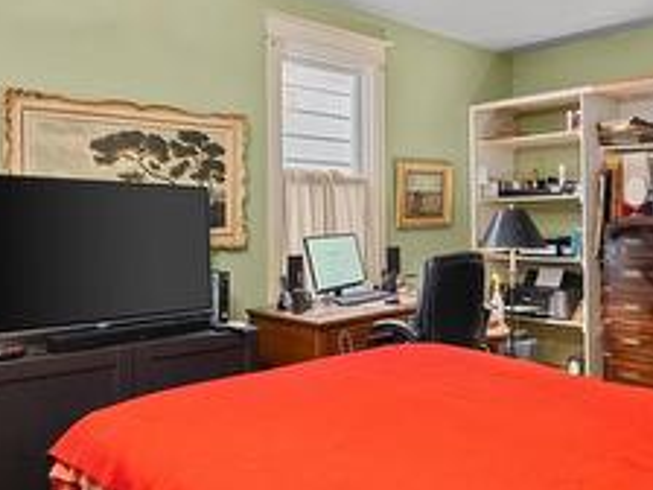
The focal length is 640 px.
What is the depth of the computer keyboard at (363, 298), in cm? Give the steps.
Opposite edges: (334, 299), (391, 294)
True size ~ 33.7 cm
Apparent size = sqrt((391 - 334)**2 + (299 - 294)**2) = 57 px
Distance from the camera = focal length * true size / apparent size = 640 * 33.7 / 57 = 378.4 cm
